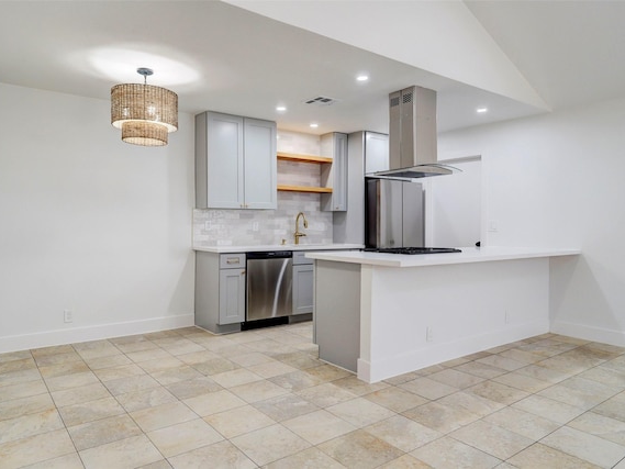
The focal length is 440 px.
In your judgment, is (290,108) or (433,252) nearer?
(433,252)

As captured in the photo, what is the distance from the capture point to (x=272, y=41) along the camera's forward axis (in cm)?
303

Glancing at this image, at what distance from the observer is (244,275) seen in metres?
4.76

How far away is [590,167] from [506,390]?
2758mm

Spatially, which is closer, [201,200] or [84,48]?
[84,48]

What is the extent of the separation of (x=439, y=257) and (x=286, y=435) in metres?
1.74

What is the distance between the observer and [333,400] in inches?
113

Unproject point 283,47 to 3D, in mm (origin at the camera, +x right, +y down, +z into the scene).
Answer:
(-205, -1341, 3142)

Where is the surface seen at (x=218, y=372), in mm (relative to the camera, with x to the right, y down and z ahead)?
(-738, 1081, 3425)

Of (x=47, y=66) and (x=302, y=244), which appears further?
(x=302, y=244)

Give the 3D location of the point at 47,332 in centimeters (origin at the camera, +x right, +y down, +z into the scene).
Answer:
(-252, 93, 420)

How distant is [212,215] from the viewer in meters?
5.20

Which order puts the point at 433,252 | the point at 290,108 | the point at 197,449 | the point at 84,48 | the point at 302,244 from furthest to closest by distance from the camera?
the point at 302,244 → the point at 290,108 → the point at 433,252 → the point at 84,48 → the point at 197,449

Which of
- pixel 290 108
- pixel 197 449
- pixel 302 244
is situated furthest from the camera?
pixel 302 244

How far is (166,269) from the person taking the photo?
491 centimetres

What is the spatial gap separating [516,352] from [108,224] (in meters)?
4.19

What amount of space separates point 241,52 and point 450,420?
113 inches

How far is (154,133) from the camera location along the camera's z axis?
11.7ft

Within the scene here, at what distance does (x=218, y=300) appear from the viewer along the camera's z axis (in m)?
4.61

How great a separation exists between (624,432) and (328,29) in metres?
3.03

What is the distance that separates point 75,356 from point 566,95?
5.34 m

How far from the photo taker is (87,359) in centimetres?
377

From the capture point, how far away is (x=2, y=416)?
8.65 ft
